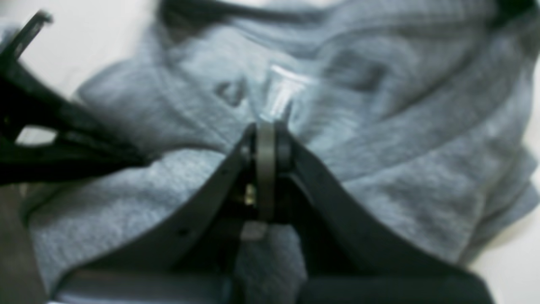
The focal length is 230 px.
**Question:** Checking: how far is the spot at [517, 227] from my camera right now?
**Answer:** approx. 100 millimetres

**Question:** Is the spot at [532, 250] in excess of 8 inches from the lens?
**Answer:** no

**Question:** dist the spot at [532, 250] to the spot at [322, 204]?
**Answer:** approx. 105 millimetres

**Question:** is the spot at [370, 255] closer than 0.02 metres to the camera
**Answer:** no

